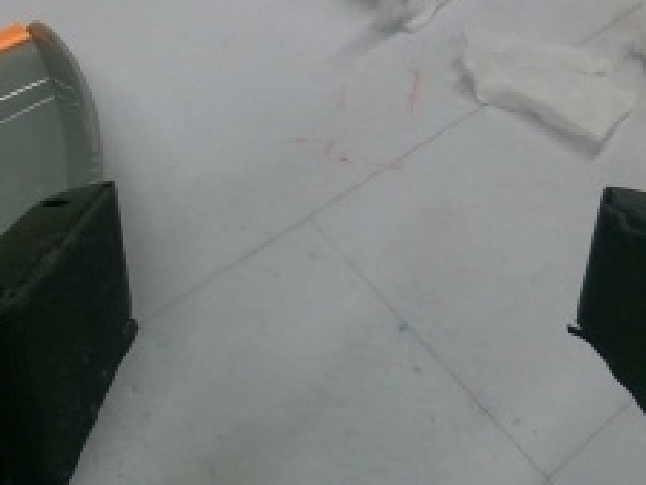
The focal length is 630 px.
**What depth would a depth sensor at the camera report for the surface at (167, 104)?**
8.0 inches

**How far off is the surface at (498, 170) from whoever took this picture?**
7.5 inches

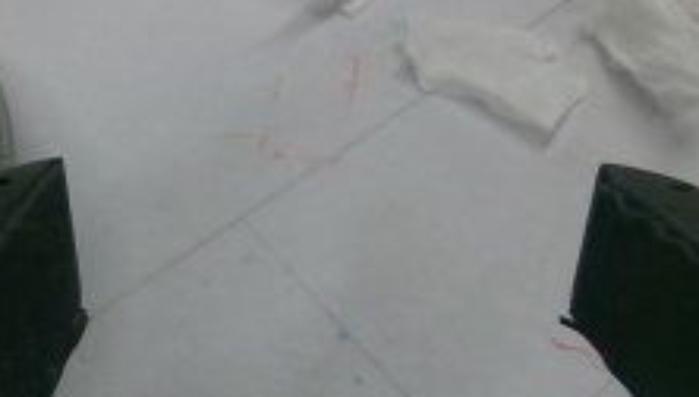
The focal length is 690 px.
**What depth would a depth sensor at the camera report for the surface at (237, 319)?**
6.5 inches

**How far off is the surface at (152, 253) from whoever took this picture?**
6.9 inches

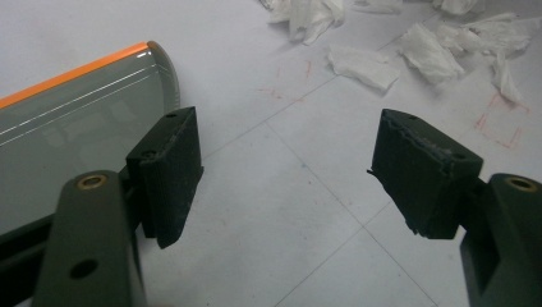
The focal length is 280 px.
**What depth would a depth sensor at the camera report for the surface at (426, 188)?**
3.2 inches

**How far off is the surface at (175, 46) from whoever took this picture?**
9.0 inches

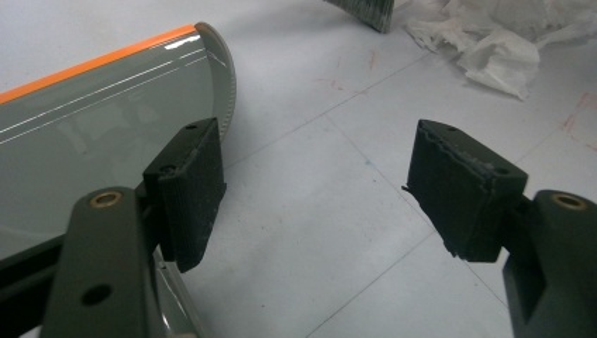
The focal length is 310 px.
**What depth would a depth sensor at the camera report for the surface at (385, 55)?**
8.5 inches

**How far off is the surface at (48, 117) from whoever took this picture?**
7.2 inches

